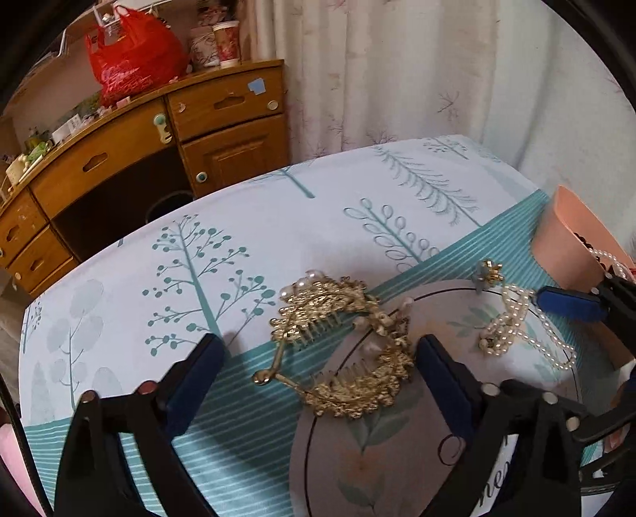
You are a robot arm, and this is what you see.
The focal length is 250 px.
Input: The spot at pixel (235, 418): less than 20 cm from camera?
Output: yes
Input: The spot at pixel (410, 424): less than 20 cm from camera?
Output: yes
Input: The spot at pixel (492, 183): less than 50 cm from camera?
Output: yes
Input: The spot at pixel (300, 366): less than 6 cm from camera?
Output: no
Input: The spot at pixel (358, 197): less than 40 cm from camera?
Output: yes
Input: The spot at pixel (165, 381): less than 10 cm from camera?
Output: yes
